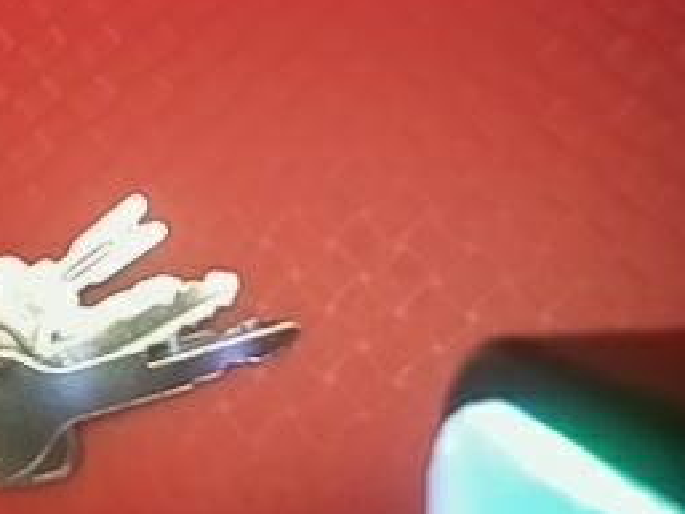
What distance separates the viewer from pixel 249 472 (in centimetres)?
15.1

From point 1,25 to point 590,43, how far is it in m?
0.11

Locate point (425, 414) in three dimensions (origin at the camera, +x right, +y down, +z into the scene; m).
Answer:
(0.013, 0.026, 0.154)

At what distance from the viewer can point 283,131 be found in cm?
16.4

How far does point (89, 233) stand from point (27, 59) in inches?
1.55

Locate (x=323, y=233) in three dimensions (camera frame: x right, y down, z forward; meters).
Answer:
(-0.003, -0.004, 0.160)

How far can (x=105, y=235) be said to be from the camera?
158 mm

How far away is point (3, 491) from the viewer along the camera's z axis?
149 millimetres

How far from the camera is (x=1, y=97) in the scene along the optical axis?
16.4 cm

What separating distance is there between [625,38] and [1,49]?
0.12 m

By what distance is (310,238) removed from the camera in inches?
6.28

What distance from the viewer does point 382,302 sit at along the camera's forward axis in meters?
0.16

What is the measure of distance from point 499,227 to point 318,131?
35 millimetres

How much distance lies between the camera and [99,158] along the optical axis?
0.16m

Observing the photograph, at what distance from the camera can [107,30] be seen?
16.8 cm

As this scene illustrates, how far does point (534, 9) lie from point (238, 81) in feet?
0.18

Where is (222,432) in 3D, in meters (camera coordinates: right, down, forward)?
(-0.020, 0.030, 0.152)

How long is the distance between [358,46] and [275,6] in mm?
18
